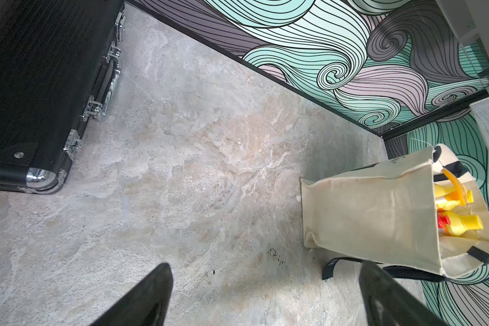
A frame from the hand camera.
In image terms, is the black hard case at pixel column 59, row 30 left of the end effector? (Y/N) Y
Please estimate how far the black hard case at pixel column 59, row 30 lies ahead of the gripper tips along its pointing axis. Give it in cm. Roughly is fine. 22
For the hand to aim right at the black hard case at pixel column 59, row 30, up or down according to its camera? up
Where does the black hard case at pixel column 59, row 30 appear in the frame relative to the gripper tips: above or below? above
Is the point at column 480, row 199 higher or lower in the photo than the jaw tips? higher
